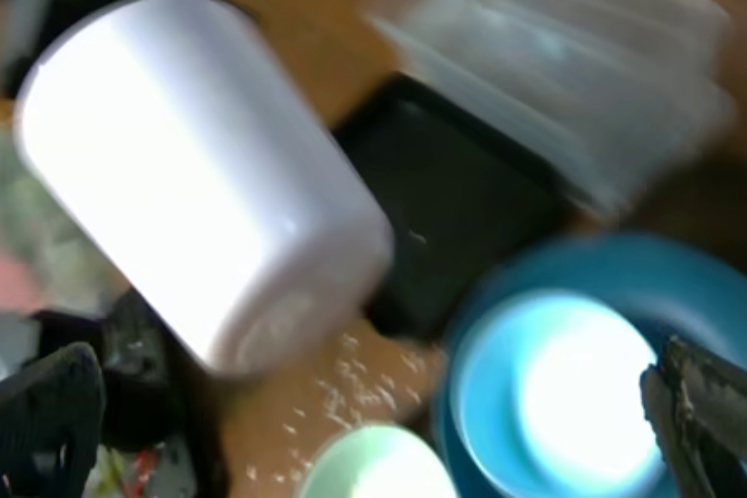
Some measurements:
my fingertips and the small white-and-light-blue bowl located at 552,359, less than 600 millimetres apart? yes
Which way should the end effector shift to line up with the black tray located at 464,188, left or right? right
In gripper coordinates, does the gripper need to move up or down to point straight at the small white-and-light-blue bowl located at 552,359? down
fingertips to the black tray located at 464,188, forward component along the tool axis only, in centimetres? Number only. 38.9
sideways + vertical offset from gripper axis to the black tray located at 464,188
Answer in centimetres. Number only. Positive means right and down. (8.7, 14.2)
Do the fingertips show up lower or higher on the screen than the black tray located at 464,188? lower
